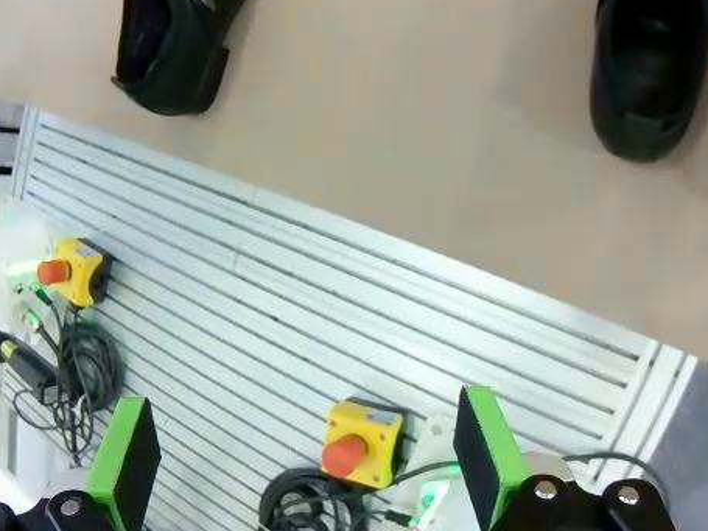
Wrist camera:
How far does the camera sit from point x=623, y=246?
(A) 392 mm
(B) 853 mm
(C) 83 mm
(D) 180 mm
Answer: A
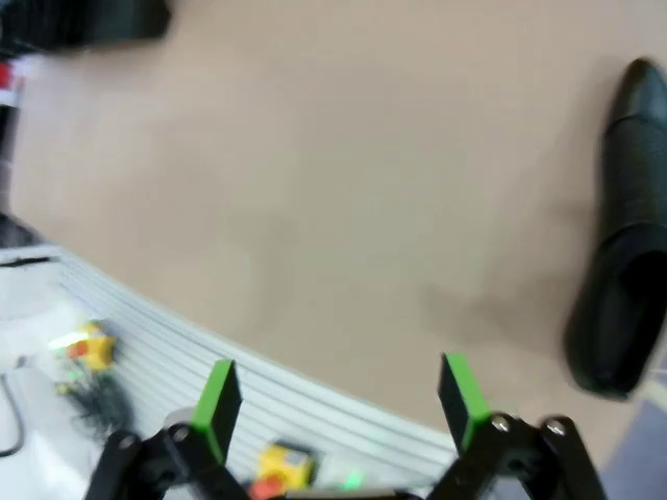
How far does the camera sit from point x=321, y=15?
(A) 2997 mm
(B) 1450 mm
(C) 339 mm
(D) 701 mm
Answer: C
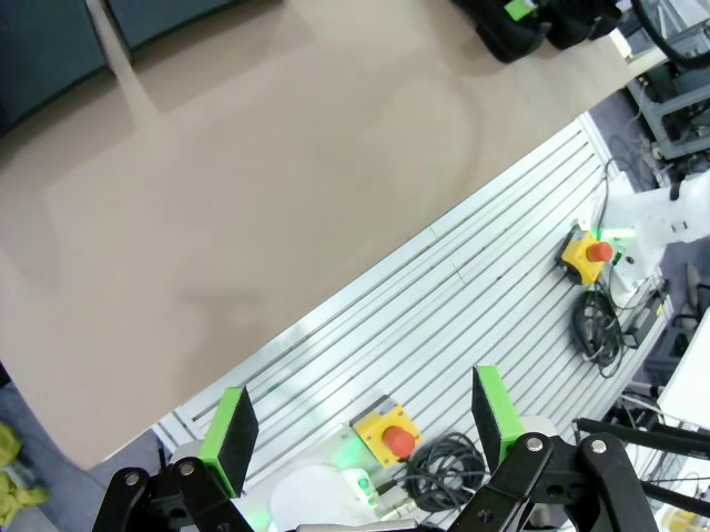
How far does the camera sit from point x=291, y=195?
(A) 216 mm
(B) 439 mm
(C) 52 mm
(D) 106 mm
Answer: B
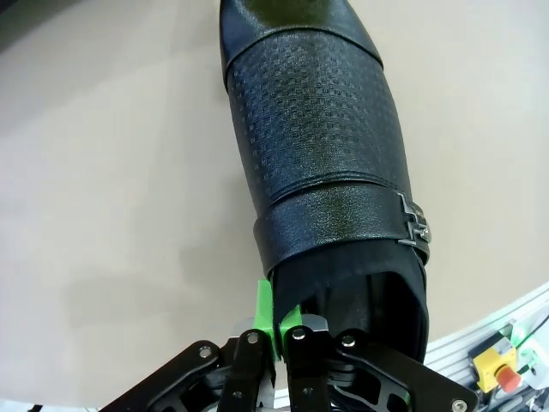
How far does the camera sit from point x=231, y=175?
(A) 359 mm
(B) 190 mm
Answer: B
